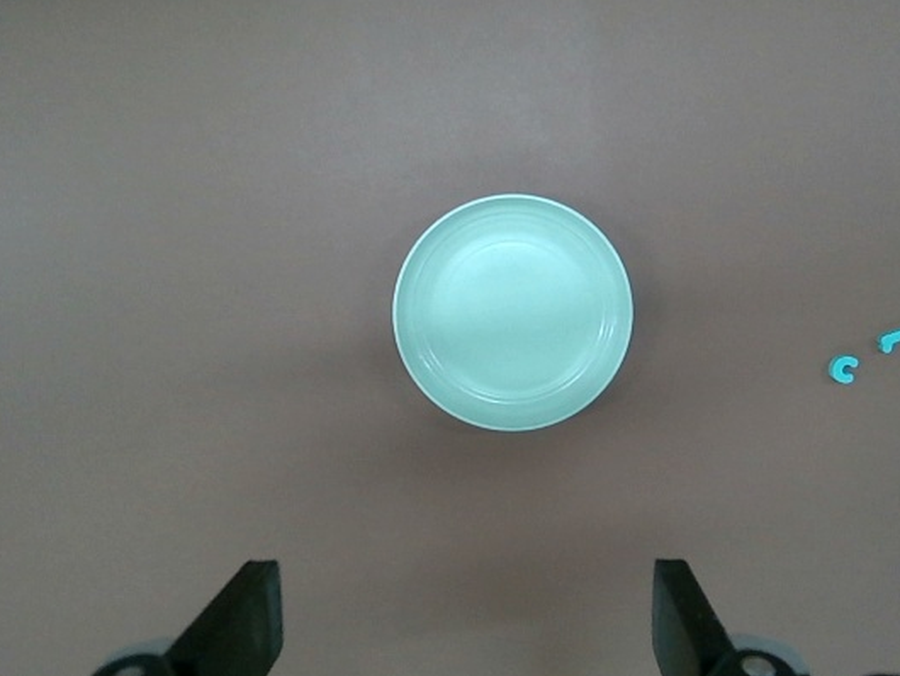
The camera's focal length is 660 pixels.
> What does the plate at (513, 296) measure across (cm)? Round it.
20 cm
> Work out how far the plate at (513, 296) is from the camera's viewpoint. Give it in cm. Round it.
56 cm
